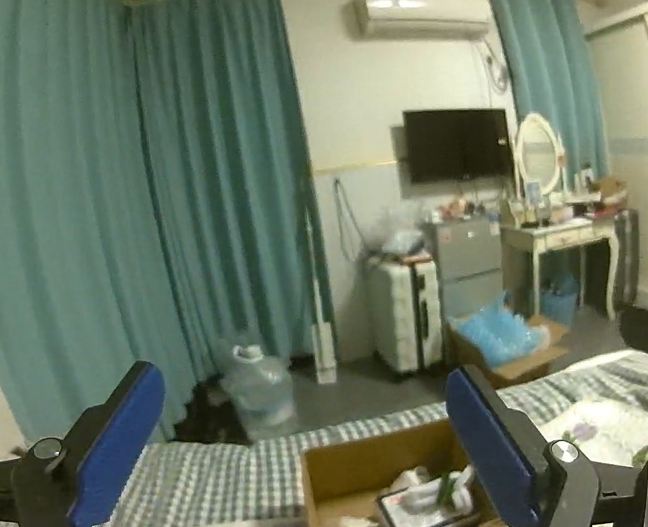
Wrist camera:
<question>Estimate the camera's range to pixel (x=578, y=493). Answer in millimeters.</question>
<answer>57</answer>
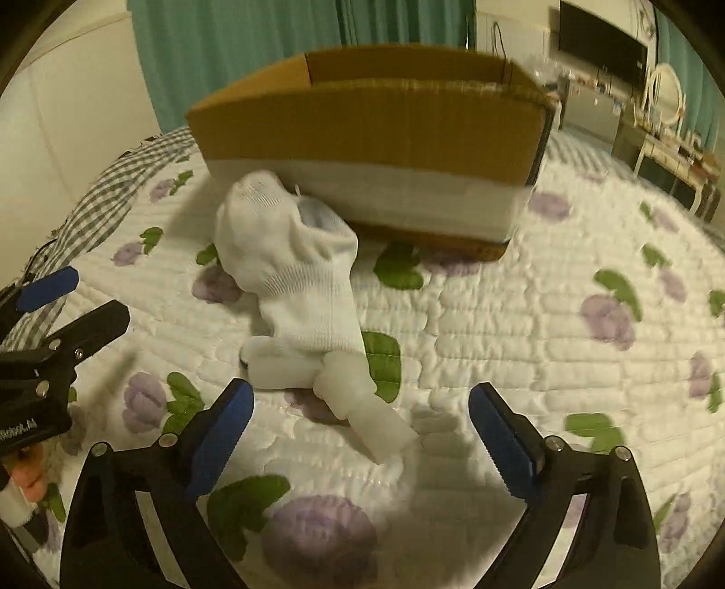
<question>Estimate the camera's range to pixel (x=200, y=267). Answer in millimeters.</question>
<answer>195</answer>
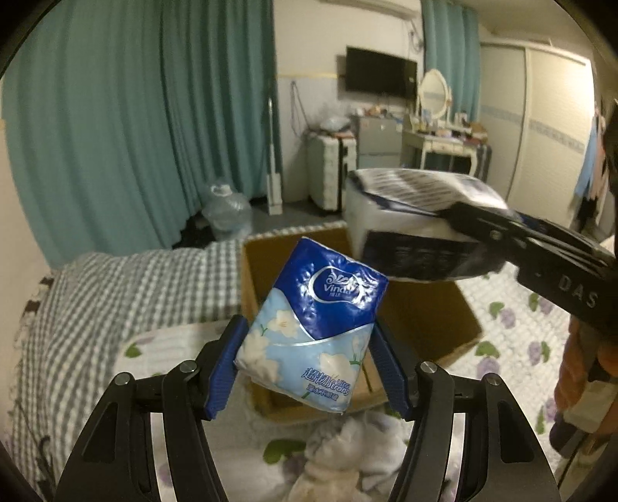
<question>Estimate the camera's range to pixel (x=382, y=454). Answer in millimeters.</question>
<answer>167</answer>
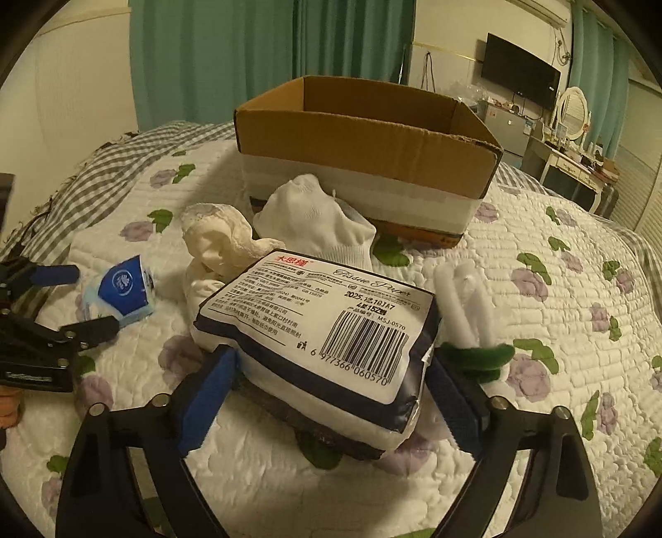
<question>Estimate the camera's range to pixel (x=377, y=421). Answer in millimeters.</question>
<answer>77</answer>
